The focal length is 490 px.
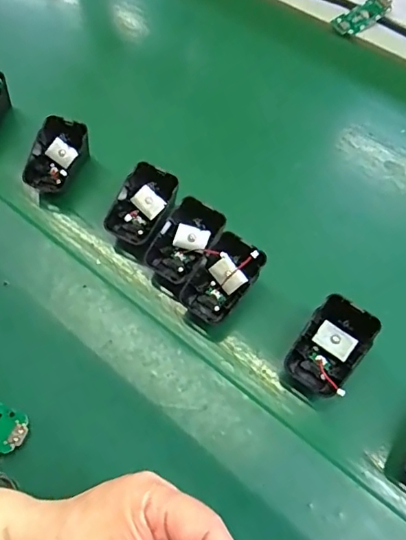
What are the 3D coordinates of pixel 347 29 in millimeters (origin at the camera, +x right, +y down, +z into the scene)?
(165, -275, 569)

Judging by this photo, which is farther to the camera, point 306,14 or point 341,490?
point 306,14

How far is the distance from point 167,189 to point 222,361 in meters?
0.152

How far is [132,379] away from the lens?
1.210 feet

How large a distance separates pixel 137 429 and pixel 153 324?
3.21 inches

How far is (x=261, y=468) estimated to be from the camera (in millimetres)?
339

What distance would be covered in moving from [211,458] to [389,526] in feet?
0.405

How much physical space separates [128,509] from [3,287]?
0.786ft

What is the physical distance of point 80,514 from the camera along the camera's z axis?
0.764 ft

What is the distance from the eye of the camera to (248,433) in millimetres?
350

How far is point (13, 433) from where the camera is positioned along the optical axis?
0.345 metres

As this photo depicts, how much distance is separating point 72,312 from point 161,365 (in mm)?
86

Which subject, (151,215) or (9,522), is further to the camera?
(151,215)

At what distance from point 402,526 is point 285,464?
0.083 metres

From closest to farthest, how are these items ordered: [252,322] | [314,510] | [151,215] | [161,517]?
[161,517] < [314,510] < [151,215] < [252,322]

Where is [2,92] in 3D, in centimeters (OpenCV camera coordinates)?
(-20.3, -17.9, 49.4)

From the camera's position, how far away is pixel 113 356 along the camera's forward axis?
1.237 feet

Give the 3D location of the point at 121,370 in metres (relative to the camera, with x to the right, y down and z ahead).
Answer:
(-0.062, 0.076, 0.372)

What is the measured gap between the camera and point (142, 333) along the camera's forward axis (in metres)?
0.385

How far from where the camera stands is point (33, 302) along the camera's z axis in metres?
0.399

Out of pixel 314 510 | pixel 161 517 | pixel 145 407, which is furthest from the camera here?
pixel 145 407

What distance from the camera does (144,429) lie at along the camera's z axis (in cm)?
35.5

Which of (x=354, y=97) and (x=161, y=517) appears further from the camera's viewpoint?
(x=354, y=97)
